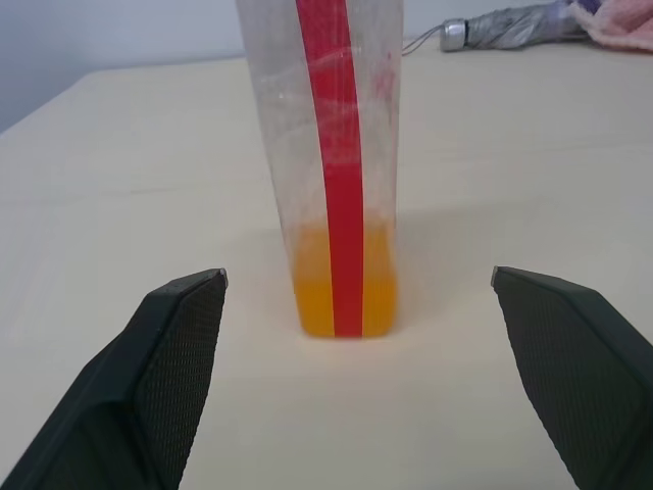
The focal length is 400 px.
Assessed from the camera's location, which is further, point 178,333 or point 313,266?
point 313,266

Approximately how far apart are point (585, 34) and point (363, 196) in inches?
20.71

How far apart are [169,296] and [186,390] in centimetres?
1.8

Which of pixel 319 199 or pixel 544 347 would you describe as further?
pixel 319 199

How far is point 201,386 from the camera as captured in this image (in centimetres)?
8.3

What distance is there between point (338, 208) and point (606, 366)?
0.320 feet

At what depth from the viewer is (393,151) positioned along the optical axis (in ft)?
0.461

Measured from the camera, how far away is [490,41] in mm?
513

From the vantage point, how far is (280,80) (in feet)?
0.415

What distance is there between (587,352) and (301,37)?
0.355ft

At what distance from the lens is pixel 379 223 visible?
151 mm

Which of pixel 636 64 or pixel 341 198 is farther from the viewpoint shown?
pixel 636 64

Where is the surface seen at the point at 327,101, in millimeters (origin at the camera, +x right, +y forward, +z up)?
(0, 128, 46)

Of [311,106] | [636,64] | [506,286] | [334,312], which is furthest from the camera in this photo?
[636,64]

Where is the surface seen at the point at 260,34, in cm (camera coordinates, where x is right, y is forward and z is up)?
(-2.0, 12.0, 6.4)

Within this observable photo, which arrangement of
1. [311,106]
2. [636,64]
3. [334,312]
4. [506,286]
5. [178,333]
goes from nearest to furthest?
1. [178,333]
2. [506,286]
3. [311,106]
4. [334,312]
5. [636,64]

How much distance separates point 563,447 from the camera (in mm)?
73

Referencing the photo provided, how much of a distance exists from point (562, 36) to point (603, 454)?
0.588 meters

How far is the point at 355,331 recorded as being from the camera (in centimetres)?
17.5

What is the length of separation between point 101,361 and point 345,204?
3.88 inches

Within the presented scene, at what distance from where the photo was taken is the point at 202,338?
84mm

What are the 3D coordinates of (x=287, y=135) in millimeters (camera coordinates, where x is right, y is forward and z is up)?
(-13, 135, 37)

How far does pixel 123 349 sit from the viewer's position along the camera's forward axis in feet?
0.209
